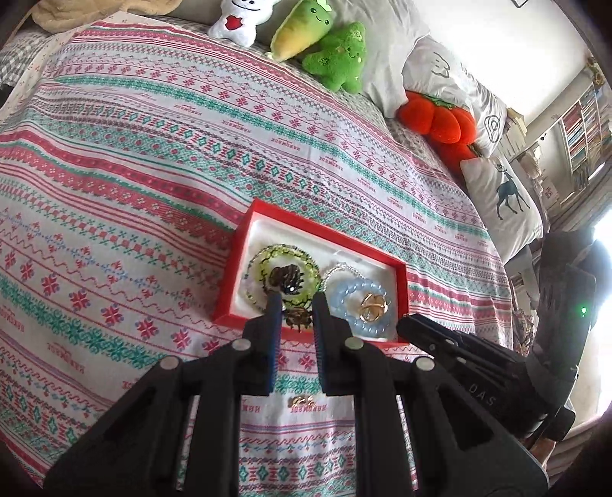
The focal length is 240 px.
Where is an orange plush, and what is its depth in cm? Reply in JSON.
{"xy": [430, 116], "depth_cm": 59.9}
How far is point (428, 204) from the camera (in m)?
0.42
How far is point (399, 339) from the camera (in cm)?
20.5
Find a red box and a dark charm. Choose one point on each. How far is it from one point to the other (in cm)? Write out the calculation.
Red box: pixel (260, 209), depth ≈ 18.6 cm
Dark charm: pixel (287, 278), depth ≈ 17.5 cm
Offset across the image ≈ 5.8 cm
Depth offset = 18.6 - 17.5 = 1.1 cm
Total distance = √(offset across the image² + depth offset²) = √(5.8² + 1.1²) = 5.9 cm
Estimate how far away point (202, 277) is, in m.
0.18
